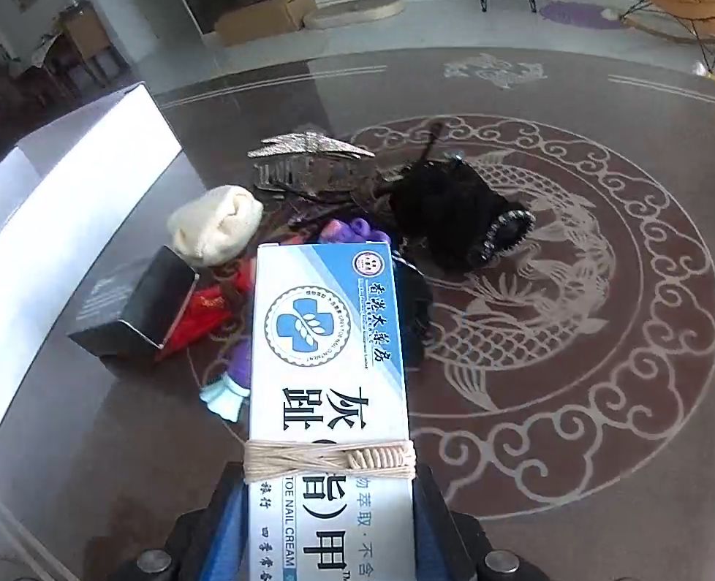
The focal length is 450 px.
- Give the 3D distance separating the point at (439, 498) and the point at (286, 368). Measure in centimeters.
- roughly 5.1 centimeters
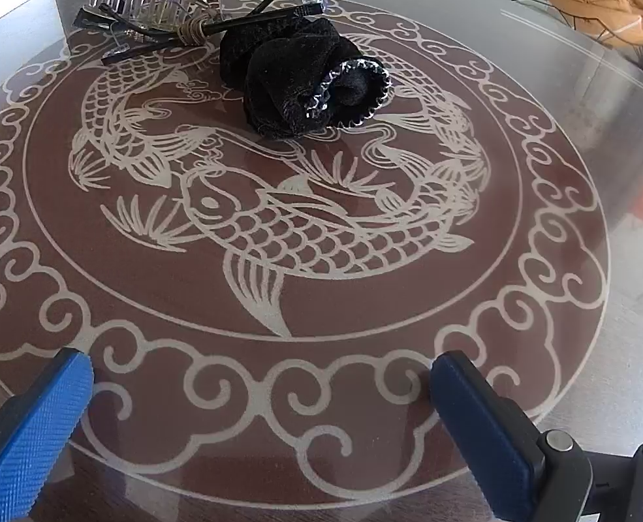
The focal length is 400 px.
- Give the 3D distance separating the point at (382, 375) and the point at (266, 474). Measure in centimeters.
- roughly 4.6 centimeters
